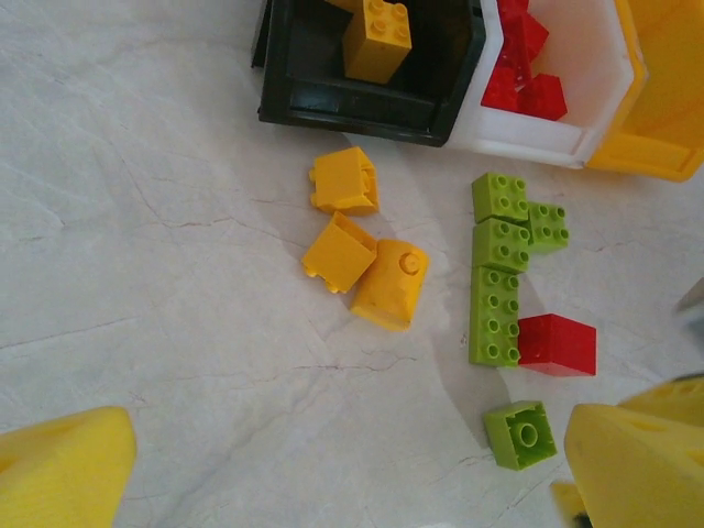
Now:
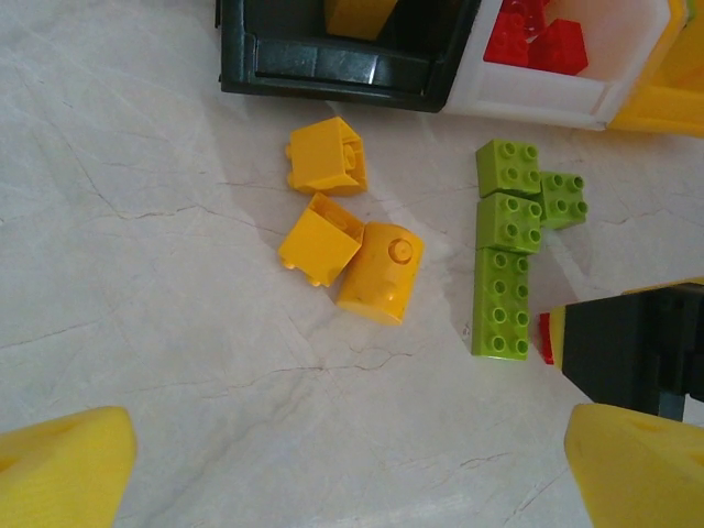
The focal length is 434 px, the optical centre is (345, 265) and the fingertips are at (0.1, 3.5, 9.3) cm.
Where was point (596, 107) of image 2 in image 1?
[575, 148]
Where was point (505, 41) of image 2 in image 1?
[498, 90]
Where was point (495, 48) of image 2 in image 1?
[490, 96]
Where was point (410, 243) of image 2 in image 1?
[418, 257]
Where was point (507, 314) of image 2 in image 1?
[500, 325]
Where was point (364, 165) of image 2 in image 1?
[377, 190]
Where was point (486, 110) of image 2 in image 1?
[482, 147]
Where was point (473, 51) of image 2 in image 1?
[472, 97]
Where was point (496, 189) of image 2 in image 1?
[490, 215]
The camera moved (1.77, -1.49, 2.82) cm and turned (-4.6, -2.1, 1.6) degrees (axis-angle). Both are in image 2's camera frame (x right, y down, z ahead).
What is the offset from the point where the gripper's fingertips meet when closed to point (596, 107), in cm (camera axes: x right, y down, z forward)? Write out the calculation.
In image 1: (575, 148)
Lens distortion: small
With the camera's turn undone = (575, 148) rotated by (4.6, 2.1, -1.6) degrees = (598, 100)
Parallax in y = 100 - 107 = -7 px, too small to triangulate
Depth by eye ≈ 26.7 cm
Right of the camera ≈ 15.7 cm
Down from the camera ≈ -9.9 cm
From the fingertips = (right, down, depth) - fingertips = (15.7, -9.9, 26.7) - (0.1, 3.5, 9.3) = (15.6, -13.4, 17.4) cm
Would closing now pinch that exact spot? no
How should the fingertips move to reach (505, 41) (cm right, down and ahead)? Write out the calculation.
In image 1: (498, 90)
Lens distortion: small
With the camera's turn undone = (498, 90) rotated by (4.6, 2.1, -1.6) degrees = (517, 41)
Parallax in x = 517 - 505 = 12 px
Pixels from centre = 517 - 345 = 172 px
Depth = (focal length · move right - pixels from centre · move ahead) / parallax = (434 · 1.77 - 172 · 2.82) / 12 = (768.18 - 485.04) / 12 = 283.14 / 12 = 23.6 cm
Right of the camera ≈ 8.8 cm
Down from the camera ≈ -12.4 cm
From the fingertips = (right, down, depth) - fingertips = (8.8, -12.4, 23.6) - (0.1, 3.5, 9.3) = (8.7, -15.9, 14.3) cm
Would closing now pinch that exact spot? no
